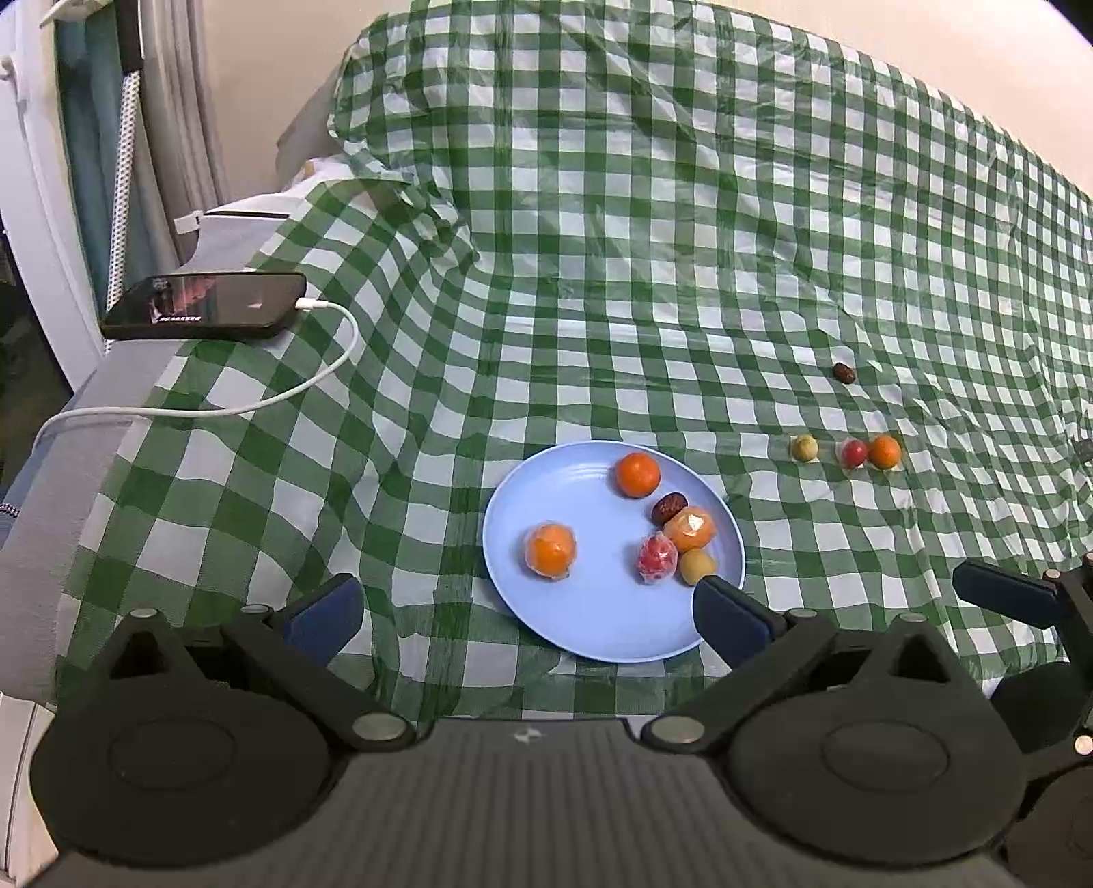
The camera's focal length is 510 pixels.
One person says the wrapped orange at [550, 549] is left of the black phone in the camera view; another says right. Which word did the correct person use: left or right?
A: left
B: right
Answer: B
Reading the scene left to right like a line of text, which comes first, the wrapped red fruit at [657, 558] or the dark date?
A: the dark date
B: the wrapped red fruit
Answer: B
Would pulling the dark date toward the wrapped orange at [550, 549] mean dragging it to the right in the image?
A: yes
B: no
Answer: B
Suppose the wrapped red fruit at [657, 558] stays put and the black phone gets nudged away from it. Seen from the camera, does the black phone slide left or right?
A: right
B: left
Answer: B
